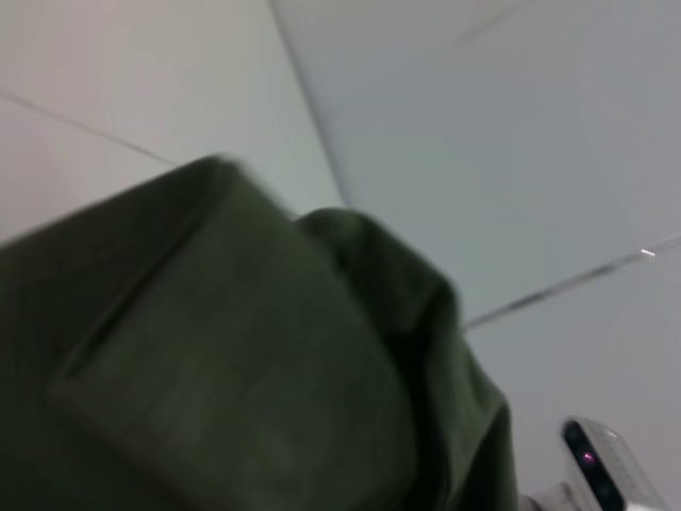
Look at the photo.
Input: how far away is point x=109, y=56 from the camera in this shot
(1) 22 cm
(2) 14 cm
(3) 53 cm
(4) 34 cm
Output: 3
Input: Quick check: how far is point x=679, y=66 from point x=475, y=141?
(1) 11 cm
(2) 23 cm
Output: 2
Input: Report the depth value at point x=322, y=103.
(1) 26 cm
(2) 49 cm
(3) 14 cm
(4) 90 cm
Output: 4
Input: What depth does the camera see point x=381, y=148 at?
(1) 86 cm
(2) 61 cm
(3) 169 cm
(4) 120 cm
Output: 1
